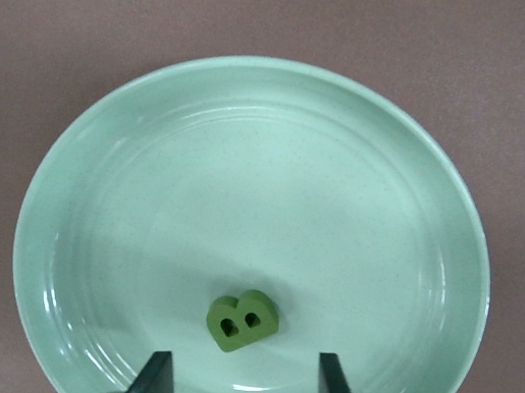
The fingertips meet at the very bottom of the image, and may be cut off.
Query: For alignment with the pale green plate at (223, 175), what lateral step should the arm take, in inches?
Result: 0.4 to the left
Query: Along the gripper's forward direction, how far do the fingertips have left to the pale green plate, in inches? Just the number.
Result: 0.5
